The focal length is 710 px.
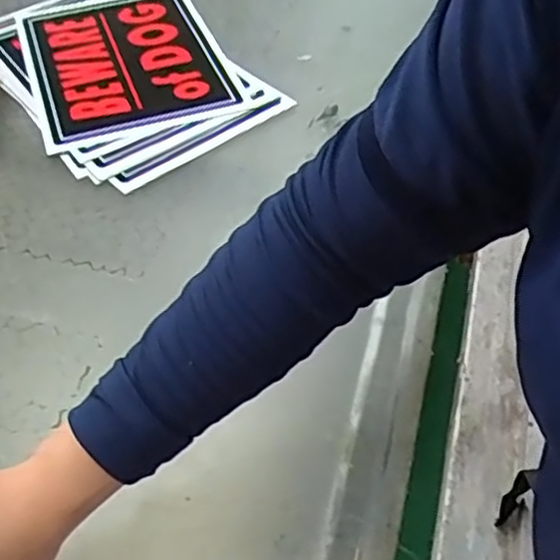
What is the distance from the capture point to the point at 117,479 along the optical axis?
16.39 inches

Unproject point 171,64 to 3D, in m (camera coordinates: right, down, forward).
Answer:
(-0.141, -0.280, 0.919)

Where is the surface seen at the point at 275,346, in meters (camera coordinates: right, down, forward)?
(-0.003, 0.040, 0.422)

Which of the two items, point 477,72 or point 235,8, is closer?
point 477,72

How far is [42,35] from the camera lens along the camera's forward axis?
99.0 cm

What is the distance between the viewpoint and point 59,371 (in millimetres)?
594

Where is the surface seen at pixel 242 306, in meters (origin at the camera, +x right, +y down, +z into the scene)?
(-0.022, 0.015, 0.407)

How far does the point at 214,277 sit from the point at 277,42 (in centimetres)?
61.0

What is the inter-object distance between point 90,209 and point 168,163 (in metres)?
0.11

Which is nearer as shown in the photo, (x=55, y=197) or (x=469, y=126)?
(x=469, y=126)

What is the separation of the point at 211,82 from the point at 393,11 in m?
0.30

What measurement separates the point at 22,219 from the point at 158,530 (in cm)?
37.3

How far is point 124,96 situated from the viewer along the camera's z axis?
2.851 feet

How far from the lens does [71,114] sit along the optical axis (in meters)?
0.84

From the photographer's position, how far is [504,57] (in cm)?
27.1

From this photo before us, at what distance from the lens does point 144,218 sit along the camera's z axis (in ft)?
2.37

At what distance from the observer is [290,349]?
426 millimetres

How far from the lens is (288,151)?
79.5 centimetres

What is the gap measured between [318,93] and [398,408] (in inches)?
17.85

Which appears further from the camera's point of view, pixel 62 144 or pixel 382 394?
pixel 62 144

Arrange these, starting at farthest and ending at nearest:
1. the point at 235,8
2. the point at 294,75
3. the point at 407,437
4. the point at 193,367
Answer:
the point at 235,8 → the point at 294,75 → the point at 407,437 → the point at 193,367

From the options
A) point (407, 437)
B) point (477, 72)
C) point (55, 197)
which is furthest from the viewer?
point (55, 197)

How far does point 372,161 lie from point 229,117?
1.675ft
